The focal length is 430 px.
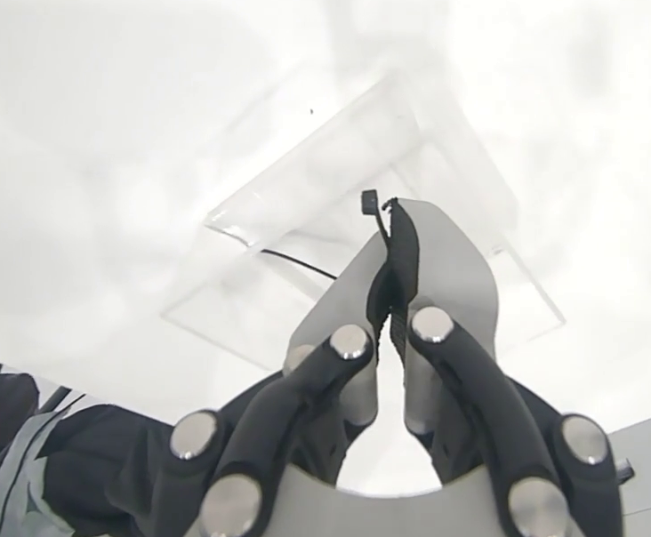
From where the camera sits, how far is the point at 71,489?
2.611 ft

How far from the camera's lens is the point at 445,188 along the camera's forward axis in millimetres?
141

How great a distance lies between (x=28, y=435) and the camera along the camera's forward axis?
89.2 cm

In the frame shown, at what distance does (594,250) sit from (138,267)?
0.191 meters

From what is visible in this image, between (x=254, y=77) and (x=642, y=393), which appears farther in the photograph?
(x=642, y=393)

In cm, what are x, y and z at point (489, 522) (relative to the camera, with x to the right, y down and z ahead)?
(2.7, 4.1, 6.4)

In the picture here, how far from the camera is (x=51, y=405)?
964 millimetres

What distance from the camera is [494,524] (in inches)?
2.51

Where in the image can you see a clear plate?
(393, 135)

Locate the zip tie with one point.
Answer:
(366, 203)

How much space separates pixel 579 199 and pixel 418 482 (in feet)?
0.863

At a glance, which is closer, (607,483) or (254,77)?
(607,483)

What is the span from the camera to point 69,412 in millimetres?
921

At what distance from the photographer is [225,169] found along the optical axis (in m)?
0.140

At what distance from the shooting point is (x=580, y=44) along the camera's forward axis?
0.341 ft

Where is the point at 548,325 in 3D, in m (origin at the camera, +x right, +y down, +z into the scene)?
(0.120, 0.030, 0.197)

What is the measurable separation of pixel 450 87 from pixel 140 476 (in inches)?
28.76

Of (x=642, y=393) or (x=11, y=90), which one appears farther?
(x=642, y=393)

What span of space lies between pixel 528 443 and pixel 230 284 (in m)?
0.136
